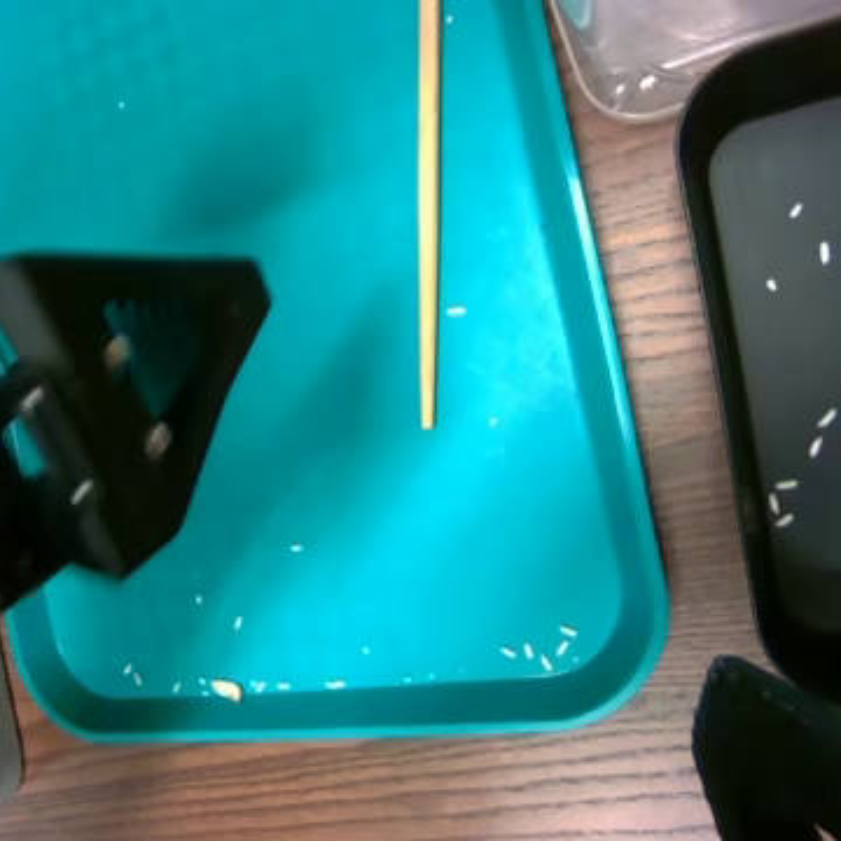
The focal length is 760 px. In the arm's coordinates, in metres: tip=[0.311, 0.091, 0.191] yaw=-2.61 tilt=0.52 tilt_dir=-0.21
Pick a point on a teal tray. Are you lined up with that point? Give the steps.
Teal tray: at (146, 127)
Going straight down, the gripper lands at: (544, 473)
Offset right in the picture ~ -0.174 m
Offset up in the picture ~ 0.142 m
Picture right, in the arm's axes = (cos(yaw), sin(yaw)) = (cos(-2.61), sin(-2.61)) = (-0.862, -0.507)
Picture up, in the arm's axes = (-sin(yaw), cos(yaw)) = (0.507, -0.862)
Move = offset right * picture right + offset up * picture up = -0.174 * (-0.862, -0.507) + 0.142 * (0.507, -0.862) = (0.222, -0.034) m
New position = tip + move = (0.311, 0.091) + (0.222, -0.034) = (0.533, 0.057) m
Distance to move = sqrt(0.222**2 + (-0.034)**2) = 0.225 m
Lined up (within 0.02 m)? 0.225 >= 0.02, so no
